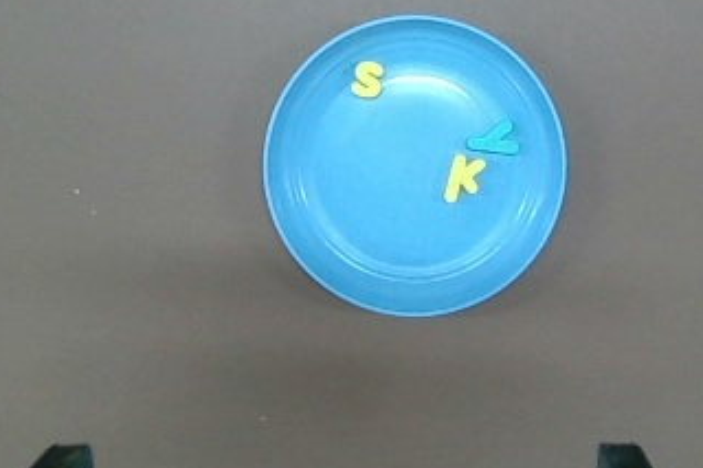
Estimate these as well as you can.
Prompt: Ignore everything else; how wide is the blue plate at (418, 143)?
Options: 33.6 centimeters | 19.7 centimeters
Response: 19.7 centimeters

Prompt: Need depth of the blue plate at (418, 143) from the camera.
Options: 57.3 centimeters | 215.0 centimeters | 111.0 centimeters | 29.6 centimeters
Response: 57.3 centimeters

